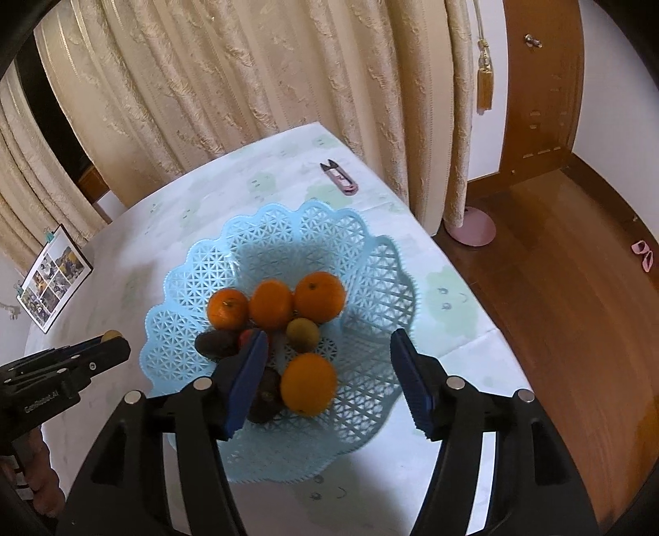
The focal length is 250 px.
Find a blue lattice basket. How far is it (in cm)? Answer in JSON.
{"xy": [371, 264], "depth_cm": 18.4}
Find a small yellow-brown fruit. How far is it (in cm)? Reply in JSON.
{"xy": [303, 333], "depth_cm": 17.9}
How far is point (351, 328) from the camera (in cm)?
18.7
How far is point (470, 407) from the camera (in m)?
0.060
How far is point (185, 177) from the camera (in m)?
0.448
